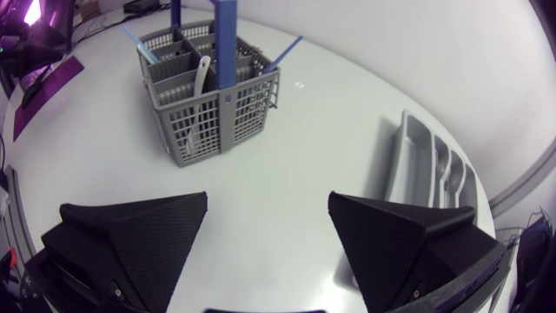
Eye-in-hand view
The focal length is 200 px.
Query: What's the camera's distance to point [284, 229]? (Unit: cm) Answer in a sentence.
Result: I'd say 23.3 cm.
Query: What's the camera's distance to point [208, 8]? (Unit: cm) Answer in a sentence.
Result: I'd say 66.6 cm.
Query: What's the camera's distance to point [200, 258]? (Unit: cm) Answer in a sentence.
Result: I'd say 19.3 cm.
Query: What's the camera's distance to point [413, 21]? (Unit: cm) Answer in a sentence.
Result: I'd say 36.4 cm.
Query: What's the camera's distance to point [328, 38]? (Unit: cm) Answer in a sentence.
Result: I'd say 55.3 cm.
